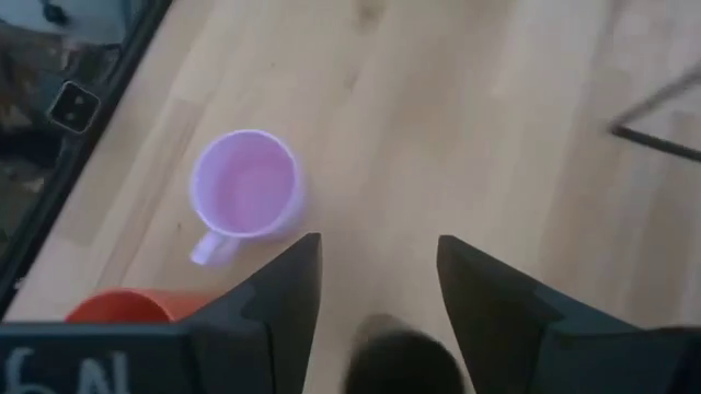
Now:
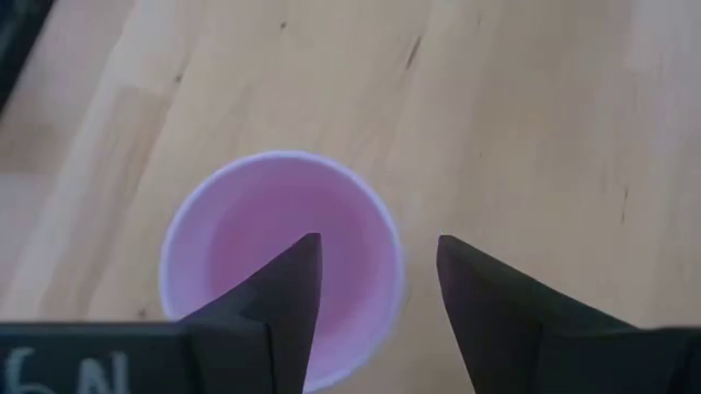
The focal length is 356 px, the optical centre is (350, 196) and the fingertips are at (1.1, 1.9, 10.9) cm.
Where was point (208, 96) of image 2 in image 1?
[227, 106]
